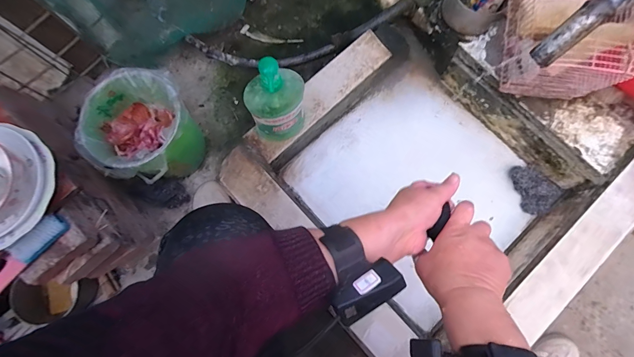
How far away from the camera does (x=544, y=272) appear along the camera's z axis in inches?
27.90

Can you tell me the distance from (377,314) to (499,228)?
41.0cm

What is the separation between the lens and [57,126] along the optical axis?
0.784 meters

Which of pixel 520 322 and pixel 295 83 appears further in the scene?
pixel 520 322

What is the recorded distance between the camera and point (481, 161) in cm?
87.0

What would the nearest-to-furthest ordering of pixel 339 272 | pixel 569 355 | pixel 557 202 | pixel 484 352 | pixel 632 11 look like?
pixel 484 352 → pixel 339 272 → pixel 632 11 → pixel 569 355 → pixel 557 202

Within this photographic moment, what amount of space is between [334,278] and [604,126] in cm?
83.3

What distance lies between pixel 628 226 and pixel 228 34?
3.487 ft

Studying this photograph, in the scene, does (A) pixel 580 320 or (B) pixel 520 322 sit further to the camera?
(A) pixel 580 320

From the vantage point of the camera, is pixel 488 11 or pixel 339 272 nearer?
pixel 339 272

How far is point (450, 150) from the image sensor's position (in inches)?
34.64

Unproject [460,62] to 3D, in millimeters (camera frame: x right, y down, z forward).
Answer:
(363, -294, 837)

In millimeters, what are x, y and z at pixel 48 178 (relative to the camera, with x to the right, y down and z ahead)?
(-402, 0, 495)

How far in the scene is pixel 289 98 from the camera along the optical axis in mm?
622

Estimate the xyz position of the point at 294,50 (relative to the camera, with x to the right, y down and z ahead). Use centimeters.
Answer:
(-6.4, -36.8, 94.8)

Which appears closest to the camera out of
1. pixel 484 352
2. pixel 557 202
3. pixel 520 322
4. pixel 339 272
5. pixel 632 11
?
pixel 484 352

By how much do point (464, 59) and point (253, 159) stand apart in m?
0.582

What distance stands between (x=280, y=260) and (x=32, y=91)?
87.7 centimetres

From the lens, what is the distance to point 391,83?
3.092 feet

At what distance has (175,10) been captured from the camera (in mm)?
889

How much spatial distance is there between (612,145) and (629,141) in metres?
0.043

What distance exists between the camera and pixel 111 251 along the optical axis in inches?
24.23

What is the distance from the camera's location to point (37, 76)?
773 mm
